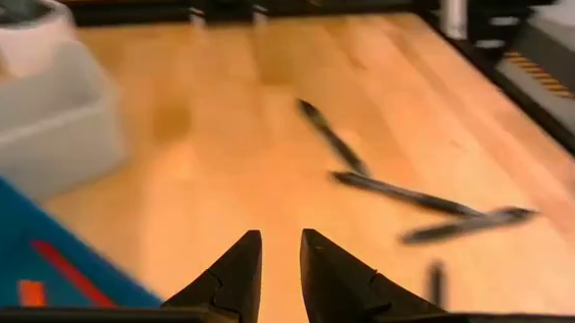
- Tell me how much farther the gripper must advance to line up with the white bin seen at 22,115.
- 276 millimeters
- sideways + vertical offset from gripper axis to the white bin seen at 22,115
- 269 millimeters to the left / 5 millimeters up
